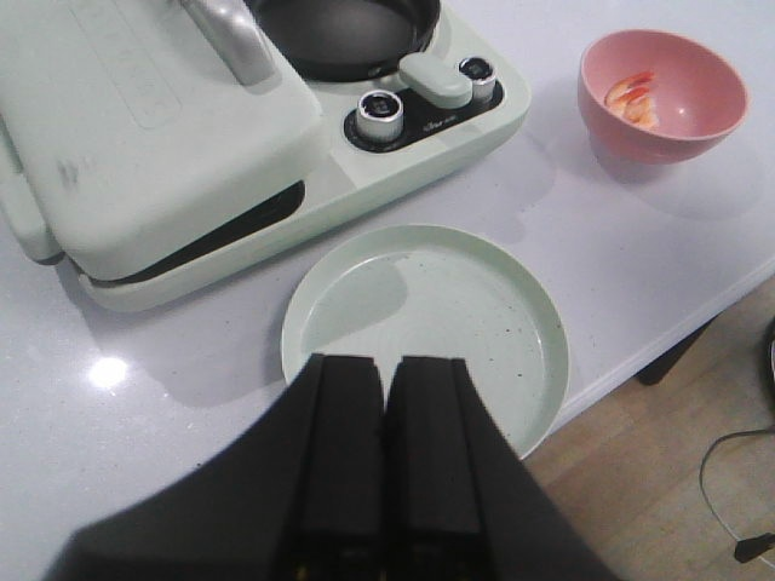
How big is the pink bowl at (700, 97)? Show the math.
True size ≈ 13.5 cm
Edge pixels: (578, 96), (747, 96)
Apparent size = 747 − 578 = 169 px
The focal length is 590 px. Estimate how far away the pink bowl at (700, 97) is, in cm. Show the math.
Depth = focal length × true size ÷ apparent size = 590 × 13.5 ÷ 169 = 47.1 cm
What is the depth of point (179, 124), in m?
0.343
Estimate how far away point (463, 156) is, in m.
0.444
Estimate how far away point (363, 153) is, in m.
0.415
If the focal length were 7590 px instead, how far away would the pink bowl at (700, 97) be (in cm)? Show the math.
Depth = focal length × true size ÷ apparent size = 7590 × 13.5 ÷ 169 = 606.3 cm
